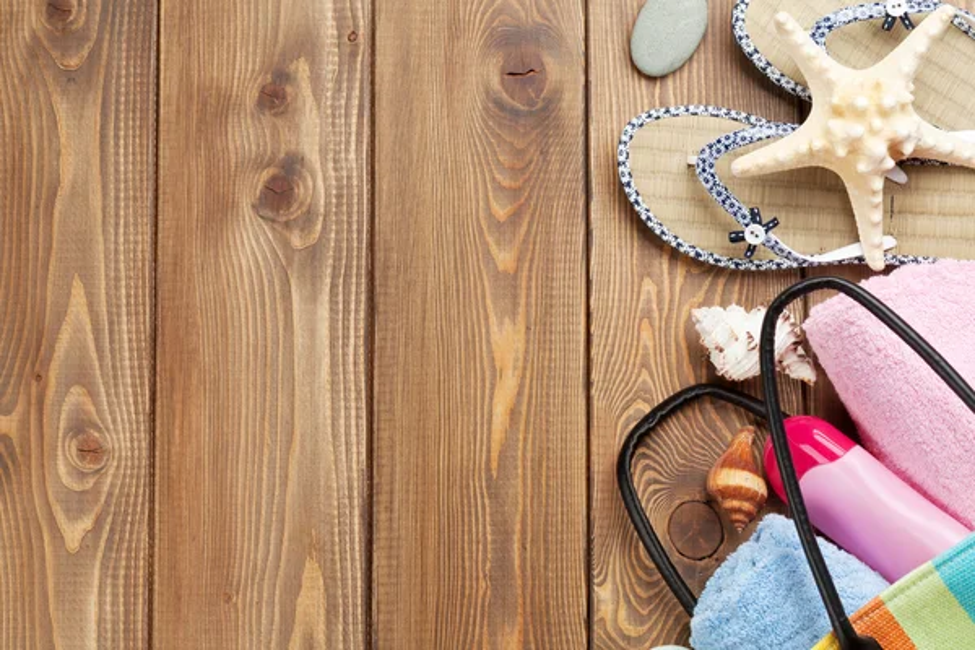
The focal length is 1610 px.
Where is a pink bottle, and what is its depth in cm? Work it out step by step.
Location: (862, 501)
Edge pixels: (769, 439), (935, 556)
Size in the image = √((935 − 769)² + (556 − 439)²) = 203 px
True size ≈ 11.7 cm
Distance = focal length × true size ÷ size in the image = 1610 × 11.7 ÷ 203 = 92.8 cm
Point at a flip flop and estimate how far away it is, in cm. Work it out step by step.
Location: (771, 203)
Edge pixels: (618, 161), (972, 246)
Size in the image = √((972 − 618)² + (246 − 161)²) = 364 px
True size ≈ 22.5 cm
Distance = focal length × true size ÷ size in the image = 1610 × 22.5 ÷ 364 = 99.5 cm
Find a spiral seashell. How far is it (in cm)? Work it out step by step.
Location: (738, 480)
Edge pixels: (738, 433), (740, 532)
Size in the image = √((740 − 738)² + (532 − 433)²) = 99 px
True size ≈ 5.9 cm
Distance = focal length × true size ÷ size in the image = 1610 × 5.9 ÷ 99 = 95.9 cm
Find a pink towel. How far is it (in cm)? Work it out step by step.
Location: (904, 379)
Edge pixels: (884, 278), (969, 525)
Size in the image = √((969 − 884)² + (525 − 278)²) = 261 px
True size ≈ 15.2 cm
Distance = focal length × true size ÷ size in the image = 1610 × 15.2 ÷ 261 = 93.8 cm
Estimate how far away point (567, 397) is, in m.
0.992
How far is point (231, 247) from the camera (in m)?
1.001
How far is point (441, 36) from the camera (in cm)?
100.5
